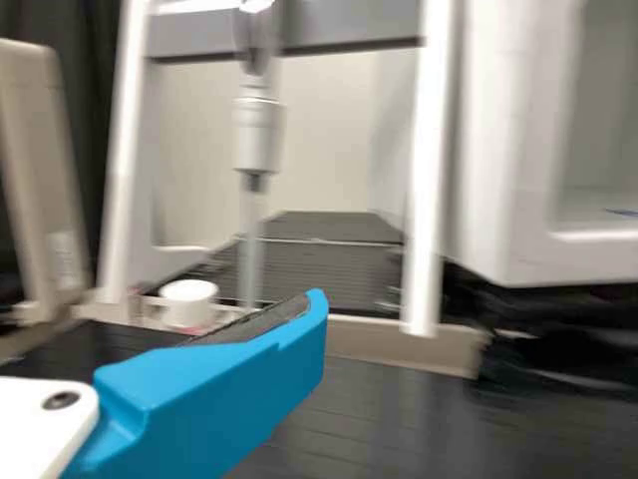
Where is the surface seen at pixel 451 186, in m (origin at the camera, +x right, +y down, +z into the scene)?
(0.106, -0.042, 0.359)

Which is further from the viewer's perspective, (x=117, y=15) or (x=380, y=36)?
(x=117, y=15)

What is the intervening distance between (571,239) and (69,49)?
1.306 m

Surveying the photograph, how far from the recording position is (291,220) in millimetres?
846

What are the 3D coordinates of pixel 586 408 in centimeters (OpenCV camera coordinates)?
(16.4, 10.4, 27.6)

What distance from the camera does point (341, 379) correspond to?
315mm

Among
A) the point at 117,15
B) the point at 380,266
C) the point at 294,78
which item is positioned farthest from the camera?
the point at 117,15

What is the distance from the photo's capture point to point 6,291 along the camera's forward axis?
17.08 inches

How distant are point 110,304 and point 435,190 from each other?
32.6cm

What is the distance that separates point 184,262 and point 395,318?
0.262m

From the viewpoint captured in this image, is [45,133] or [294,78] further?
[294,78]

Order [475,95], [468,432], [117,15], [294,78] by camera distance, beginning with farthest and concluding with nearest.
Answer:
1. [117,15]
2. [294,78]
3. [475,95]
4. [468,432]

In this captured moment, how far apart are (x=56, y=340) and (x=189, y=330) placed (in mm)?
110

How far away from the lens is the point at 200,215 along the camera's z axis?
119.4 cm

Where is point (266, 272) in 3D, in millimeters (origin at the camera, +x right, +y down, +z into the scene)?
(-64, 41, 549)

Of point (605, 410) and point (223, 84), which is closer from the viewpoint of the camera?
point (605, 410)

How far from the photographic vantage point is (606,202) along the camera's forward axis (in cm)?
45.8

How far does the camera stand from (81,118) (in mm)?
1219

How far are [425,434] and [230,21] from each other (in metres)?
0.364

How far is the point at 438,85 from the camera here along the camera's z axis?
1.082 ft

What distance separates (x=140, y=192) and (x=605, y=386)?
0.425 metres

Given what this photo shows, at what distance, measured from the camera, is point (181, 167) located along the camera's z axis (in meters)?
1.179

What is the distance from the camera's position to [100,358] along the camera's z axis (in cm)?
34.9
